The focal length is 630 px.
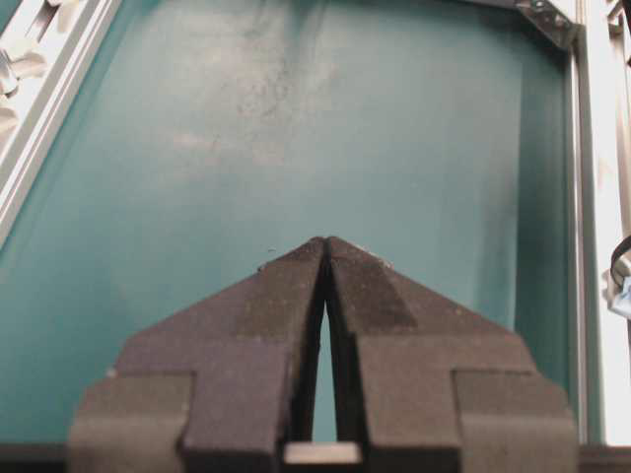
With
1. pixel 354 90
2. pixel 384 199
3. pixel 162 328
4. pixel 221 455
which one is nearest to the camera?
pixel 221 455

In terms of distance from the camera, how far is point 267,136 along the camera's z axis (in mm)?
298

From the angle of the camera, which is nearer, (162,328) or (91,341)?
(162,328)

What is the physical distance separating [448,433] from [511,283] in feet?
0.703

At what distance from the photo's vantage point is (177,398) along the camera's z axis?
0.070 m

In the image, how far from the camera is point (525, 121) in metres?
0.313

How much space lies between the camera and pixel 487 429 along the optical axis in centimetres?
6.7

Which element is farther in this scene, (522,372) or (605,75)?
(605,75)

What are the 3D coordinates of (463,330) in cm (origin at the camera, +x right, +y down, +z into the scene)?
(2.1, 1.3, 8.4)

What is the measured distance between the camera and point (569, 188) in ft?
0.954

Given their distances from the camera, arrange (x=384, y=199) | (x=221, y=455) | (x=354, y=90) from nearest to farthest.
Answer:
1. (x=221, y=455)
2. (x=384, y=199)
3. (x=354, y=90)

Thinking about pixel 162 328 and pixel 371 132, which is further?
pixel 371 132

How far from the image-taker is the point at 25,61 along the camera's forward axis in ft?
0.883

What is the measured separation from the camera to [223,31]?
331mm

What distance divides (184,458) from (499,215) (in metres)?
0.243

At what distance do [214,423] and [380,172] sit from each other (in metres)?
0.234

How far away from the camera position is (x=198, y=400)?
71 mm

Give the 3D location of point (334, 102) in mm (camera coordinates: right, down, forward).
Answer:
(15, -64, 311)

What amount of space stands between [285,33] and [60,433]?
22.2cm

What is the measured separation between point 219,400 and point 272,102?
0.252m

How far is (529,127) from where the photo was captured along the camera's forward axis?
311mm

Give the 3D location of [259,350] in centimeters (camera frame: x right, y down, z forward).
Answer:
(-0.6, 1.5, 7.9)

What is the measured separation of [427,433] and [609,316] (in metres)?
0.205
